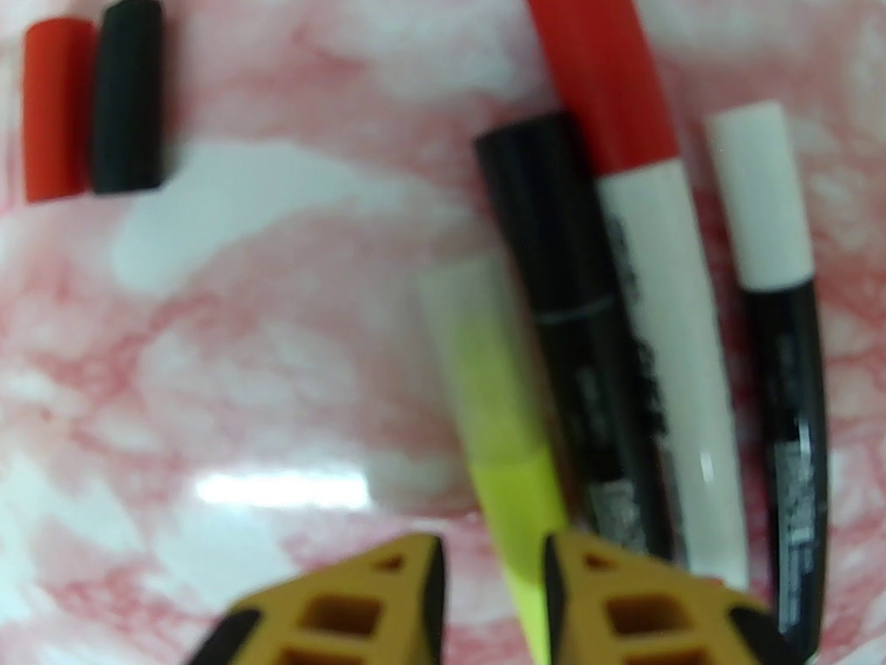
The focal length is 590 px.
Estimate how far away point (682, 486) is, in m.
0.097
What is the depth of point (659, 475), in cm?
9.8
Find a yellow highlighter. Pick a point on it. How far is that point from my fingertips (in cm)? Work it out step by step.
Where the fingertips would meet: at (509, 563), depth ≈ 9.0 cm
Yellow highlighter: at (470, 308), depth ≈ 10.3 cm
Ahead = object depth - fingertip depth = 10.3 - 9.0 = 1.3 cm
Right of the fingertips ≈ -0.7 cm
Down from the fingertips ≈ -4.3 cm
Straight-line distance = √(ahead² + right² + down²) = √(1.3² + (-0.7)² + (-4.3)²) = 4.5 cm
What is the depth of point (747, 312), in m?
0.098
